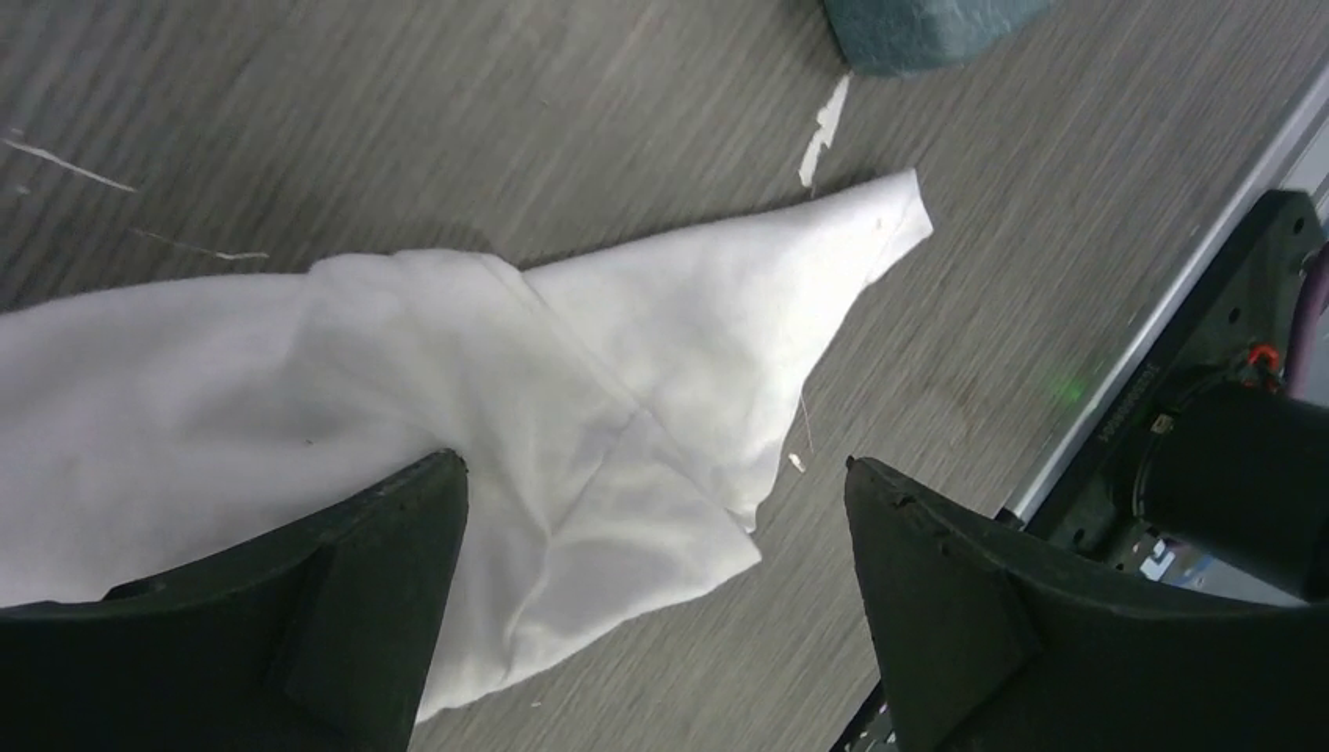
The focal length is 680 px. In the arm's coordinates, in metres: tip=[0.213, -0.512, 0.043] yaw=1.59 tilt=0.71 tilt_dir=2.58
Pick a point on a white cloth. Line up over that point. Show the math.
White cloth: pixel (517, 423)
Going straight down, the gripper lands at: (628, 439)
Error right in the picture ≈ -0.026 m
Error up in the picture ≈ 0.008 m
Picture right, in the arm's axes = (cos(yaw), sin(yaw)) = (cos(1.59), sin(1.59)) = (-0.019, 1.000)
Picture up, in the arm's axes = (-sin(yaw), cos(yaw)) = (-1.000, -0.019)
Move = error right × picture right + error up × picture up = -0.026 × (-0.019, 1.000) + 0.008 × (-1.000, -0.019) = (-0.008, -0.026) m
Target = tip + move = (0.213, -0.512) + (-0.008, -0.026) = (0.205, -0.538) m
Distance to move = √((-0.008)² + (-0.026)²) = 0.027 m
Already lined up (within 0.02 m)? 0.027 ≥ 0.02, so no
